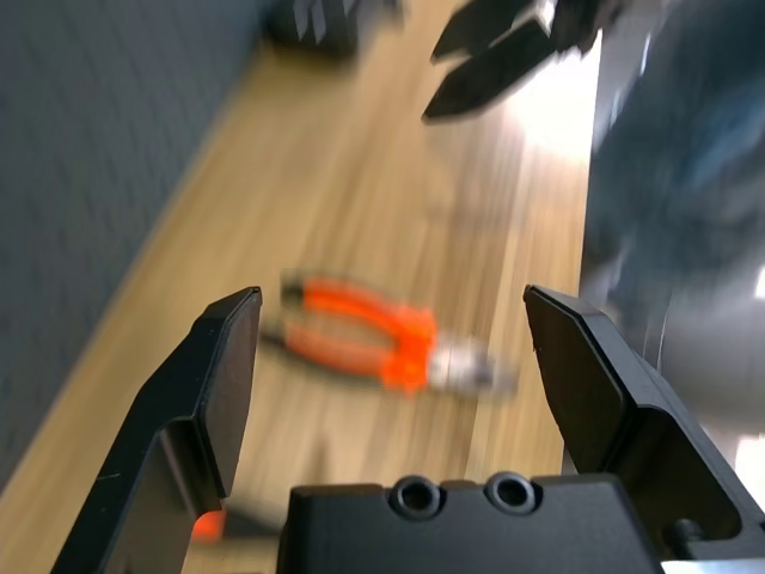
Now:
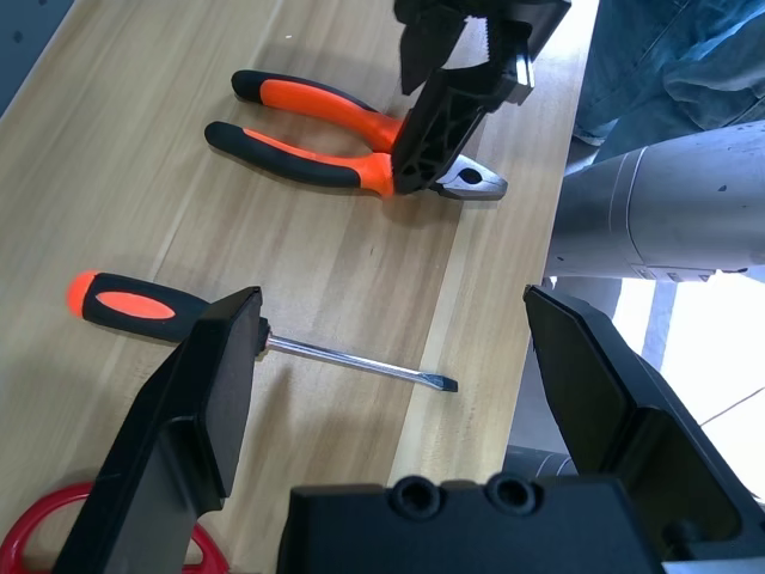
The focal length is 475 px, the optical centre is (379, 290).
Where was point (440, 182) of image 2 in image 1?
[457, 379]
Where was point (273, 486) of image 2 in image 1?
out of view
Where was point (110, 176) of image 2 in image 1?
hidden
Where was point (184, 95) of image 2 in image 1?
hidden
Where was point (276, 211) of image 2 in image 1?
[312, 410]
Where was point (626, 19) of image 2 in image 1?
[625, 158]
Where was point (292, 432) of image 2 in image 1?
out of view
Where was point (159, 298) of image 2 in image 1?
hidden
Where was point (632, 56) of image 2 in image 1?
[635, 189]
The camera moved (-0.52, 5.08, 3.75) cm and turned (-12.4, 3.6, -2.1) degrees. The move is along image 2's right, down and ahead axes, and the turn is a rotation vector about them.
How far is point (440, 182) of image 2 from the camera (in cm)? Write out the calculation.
Match in image 1: (457, 379)
Lens distortion: small
With the camera's turn undone = (457, 379) rotated by (12.4, -3.6, 2.1) degrees = (424, 277)
Disparity in y = 277 − 182 = 95 px
Pixels from centre = 277 − 290 = -13 px
Depth = (focal length × move down − pixels from centre × move ahead) ÷ disparity = (475 × 5.08 − (-13) × 3.75) ÷ 95 = (2413 − (-48.75)) ÷ 95 = 2461.75 ÷ 95 = 25.9 cm
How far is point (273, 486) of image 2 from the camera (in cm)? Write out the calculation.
Match in image 1: out of view, so can't triangulate
Depth by eye ≈ 22.9 cm
